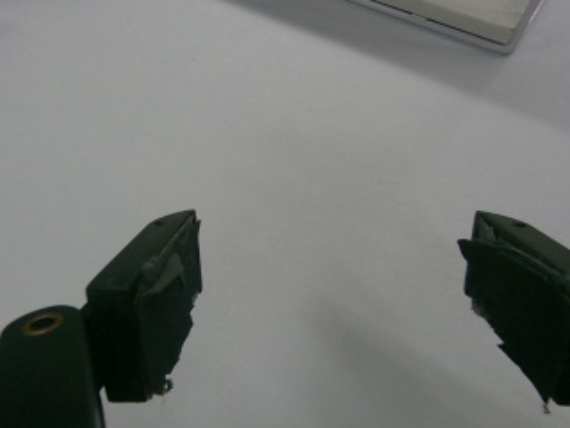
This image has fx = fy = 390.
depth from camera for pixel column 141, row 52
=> Pixel column 141, row 52 sits about 24.3 cm away.
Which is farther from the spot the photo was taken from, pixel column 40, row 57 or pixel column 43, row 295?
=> Farther: pixel column 40, row 57
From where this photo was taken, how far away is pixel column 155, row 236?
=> About 8.6 cm.
